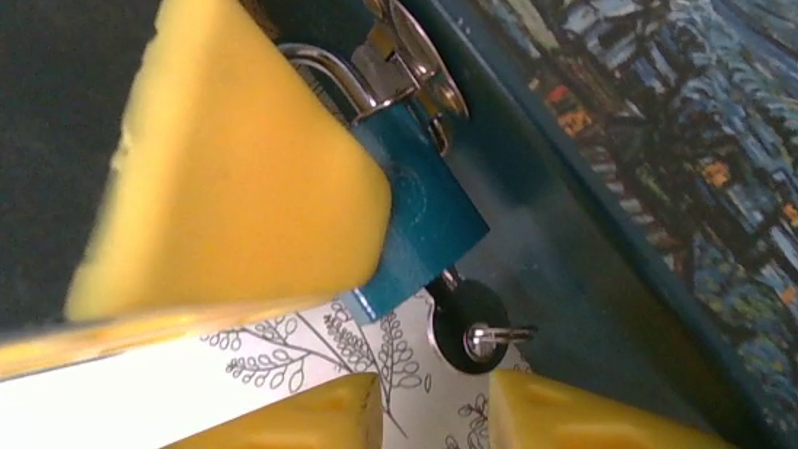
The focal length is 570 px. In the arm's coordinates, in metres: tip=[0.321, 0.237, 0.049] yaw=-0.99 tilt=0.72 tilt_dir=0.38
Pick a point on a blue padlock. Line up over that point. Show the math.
Blue padlock: at (423, 223)
Where the gripper would land: (408, 381)
Error right in the picture ~ -0.004 m
Error up in the picture ~ 0.027 m
Picture right, in the arm's axes = (cos(yaw), sin(yaw)) = (cos(-0.99), sin(-0.99)) = (0.549, -0.836)
Picture up, in the arm's axes = (-sin(yaw), cos(yaw)) = (0.836, 0.549)
Move = error right * picture right + error up * picture up = -0.004 * (0.549, -0.836) + 0.027 * (0.836, 0.549) = (0.020, 0.018) m
New position = tip + move = (0.321, 0.237) + (0.020, 0.018) = (0.341, 0.255) m
Length of the move = sqrt(0.020**2 + 0.018**2) = 0.027 m
Lined up already (within 0.02 m)? 0.027 >= 0.02, so no
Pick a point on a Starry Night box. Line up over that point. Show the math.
Starry Night box: at (717, 94)
Where the gripper would land: (408, 381)
Error right in the picture ~ 0.026 m
Error up in the picture ~ 0.037 m
Picture right, in the arm's axes = (cos(yaw), sin(yaw)) = (cos(-0.99), sin(-0.99)) = (0.549, -0.836)
Picture up, in the arm's axes = (-sin(yaw), cos(yaw)) = (0.836, 0.549)
Move = error right * picture right + error up * picture up = 0.026 * (0.549, -0.836) + 0.037 * (0.836, 0.549) = (0.045, -0.001) m
New position = tip + move = (0.321, 0.237) + (0.045, -0.001) = (0.366, 0.236) m
Length of the move = sqrt(0.045**2 + (-0.001)**2) = 0.045 m
Lined up already (within 0.02 m)? 0.045 >= 0.02, so no
